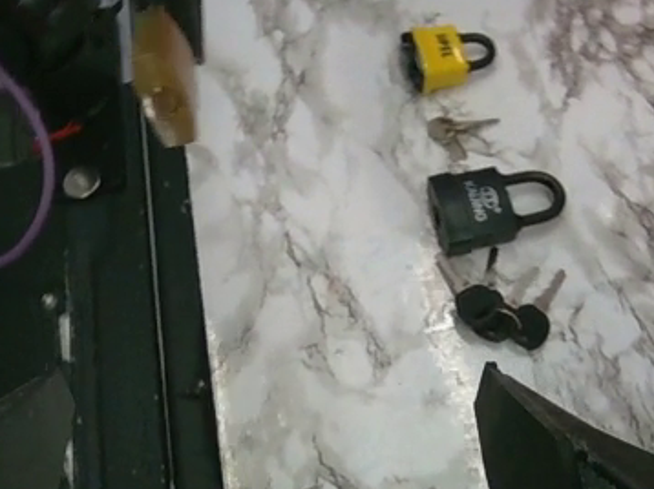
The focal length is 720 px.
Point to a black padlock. 494,207
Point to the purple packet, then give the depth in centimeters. can't see any purple packet
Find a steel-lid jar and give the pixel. no steel-lid jar in this image
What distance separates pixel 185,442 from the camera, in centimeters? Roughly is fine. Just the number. 45
